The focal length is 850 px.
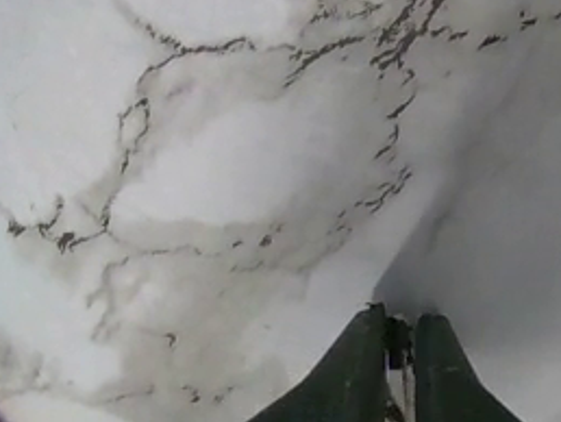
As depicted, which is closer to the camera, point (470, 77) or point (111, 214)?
point (470, 77)

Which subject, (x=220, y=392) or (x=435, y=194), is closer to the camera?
(x=435, y=194)

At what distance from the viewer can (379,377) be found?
127mm

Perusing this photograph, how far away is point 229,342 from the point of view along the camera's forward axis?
0.547ft

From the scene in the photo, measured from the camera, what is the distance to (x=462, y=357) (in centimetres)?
11.7

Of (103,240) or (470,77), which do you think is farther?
(103,240)

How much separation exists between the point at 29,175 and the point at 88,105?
0.021m

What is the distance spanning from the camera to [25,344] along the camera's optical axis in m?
0.186

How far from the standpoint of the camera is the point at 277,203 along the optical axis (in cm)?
14.6

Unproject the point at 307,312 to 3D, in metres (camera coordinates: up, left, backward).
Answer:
(-0.018, -0.005, -0.157)

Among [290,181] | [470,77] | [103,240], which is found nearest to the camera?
[470,77]

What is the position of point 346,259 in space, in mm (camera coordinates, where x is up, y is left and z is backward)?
(-8, -12, -148)

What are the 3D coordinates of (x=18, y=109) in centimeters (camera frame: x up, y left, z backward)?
(1.7, 4.3, -15.5)

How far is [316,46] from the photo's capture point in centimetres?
12.9

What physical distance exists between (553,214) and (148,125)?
6.8 centimetres

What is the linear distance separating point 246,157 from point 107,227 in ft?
0.109

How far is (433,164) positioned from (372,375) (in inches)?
1.36

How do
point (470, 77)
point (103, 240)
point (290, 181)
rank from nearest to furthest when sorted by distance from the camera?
1. point (470, 77)
2. point (290, 181)
3. point (103, 240)

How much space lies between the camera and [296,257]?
0.495ft

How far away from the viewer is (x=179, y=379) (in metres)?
0.176

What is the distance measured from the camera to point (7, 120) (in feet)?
0.514

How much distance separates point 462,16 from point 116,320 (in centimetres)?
9.3

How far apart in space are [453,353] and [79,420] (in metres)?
0.103
